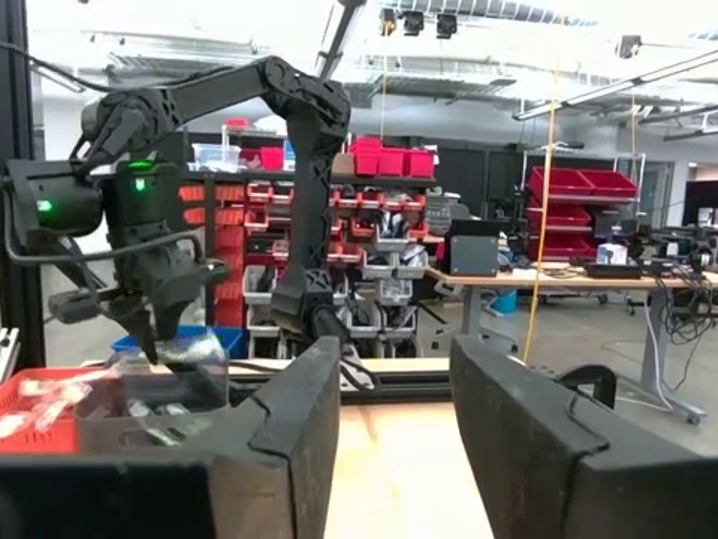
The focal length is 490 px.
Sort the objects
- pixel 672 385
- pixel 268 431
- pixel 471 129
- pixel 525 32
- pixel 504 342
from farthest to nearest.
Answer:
1. pixel 471 129
2. pixel 525 32
3. pixel 504 342
4. pixel 672 385
5. pixel 268 431

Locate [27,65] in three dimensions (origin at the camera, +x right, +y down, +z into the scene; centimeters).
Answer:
(-37.5, -23.1, 53.3)

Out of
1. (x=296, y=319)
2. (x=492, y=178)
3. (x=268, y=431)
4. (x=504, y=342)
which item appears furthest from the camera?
(x=492, y=178)

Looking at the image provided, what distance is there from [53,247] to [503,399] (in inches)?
18.32

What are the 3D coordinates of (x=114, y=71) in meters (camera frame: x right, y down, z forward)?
(-2.335, -1.891, 4.529)

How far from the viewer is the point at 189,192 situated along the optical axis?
247.4cm

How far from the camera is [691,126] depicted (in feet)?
16.512

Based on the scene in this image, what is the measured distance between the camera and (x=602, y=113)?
5.044m

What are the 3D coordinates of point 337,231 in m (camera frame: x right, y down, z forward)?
(-0.101, -0.174, 2.212)

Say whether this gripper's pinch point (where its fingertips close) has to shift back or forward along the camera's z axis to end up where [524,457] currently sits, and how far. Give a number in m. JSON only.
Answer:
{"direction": "back", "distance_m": 0.040}

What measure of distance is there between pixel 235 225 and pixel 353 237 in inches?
25.30

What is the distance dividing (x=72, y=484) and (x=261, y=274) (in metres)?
2.283

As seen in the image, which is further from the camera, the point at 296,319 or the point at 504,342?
the point at 504,342

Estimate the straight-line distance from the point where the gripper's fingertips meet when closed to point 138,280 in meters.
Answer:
0.404

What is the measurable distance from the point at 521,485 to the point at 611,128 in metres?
5.853

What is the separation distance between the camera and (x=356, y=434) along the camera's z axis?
561 millimetres

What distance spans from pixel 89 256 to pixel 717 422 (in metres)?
3.019

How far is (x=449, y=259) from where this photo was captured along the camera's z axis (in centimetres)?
220.8

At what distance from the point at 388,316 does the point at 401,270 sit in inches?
9.66

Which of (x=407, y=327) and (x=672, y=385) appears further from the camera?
(x=672, y=385)

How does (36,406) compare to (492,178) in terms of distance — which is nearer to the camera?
(36,406)

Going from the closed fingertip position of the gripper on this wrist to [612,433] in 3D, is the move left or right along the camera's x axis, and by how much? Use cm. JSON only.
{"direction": "right", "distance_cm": 2.5}

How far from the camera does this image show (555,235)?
3944 millimetres

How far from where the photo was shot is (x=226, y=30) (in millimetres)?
4071

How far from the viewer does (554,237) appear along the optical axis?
393.6cm

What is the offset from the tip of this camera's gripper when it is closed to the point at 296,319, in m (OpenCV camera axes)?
(-0.087, 0.045, 0.503)

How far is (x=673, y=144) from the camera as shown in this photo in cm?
504.7
